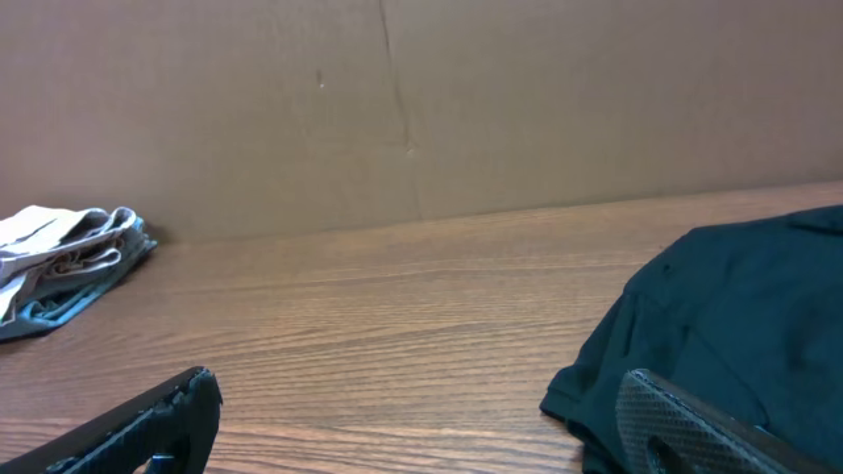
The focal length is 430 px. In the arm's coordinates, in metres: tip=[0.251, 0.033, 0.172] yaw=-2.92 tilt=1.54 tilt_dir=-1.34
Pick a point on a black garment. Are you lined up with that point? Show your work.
Black garment: pixel (725, 317)
Going straight down, the gripper lands: below the image
Error right in the image ≈ 0.203 m
Error up in the image ≈ 0.189 m
Image right, in the arm's axes = (cos(yaw), sin(yaw)) = (cos(-2.92), sin(-2.92)) = (-0.976, -0.220)
Image up, in the arm's axes = (-sin(yaw), cos(yaw)) = (0.220, -0.976)
Move = error right × image right + error up × image up = 0.203 × (-0.976, -0.220) + 0.189 × (0.220, -0.976) = (-0.157, -0.229) m
New position = tip + move = (0.251, 0.033) + (-0.157, -0.229) = (0.094, -0.196) m
Distance to move = √((-0.157)² + (-0.229)²) = 0.278 m
Lined up (within 0.02 m)? 0.278 ≥ 0.02, so no
